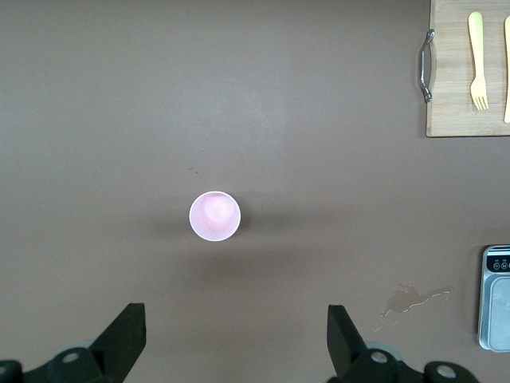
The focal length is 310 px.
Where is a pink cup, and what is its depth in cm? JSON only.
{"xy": [215, 211], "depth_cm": 53.9}
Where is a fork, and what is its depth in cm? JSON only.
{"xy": [479, 88], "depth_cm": 52.1}
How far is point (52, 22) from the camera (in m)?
0.49
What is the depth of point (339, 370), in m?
0.13
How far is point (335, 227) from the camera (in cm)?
55.9
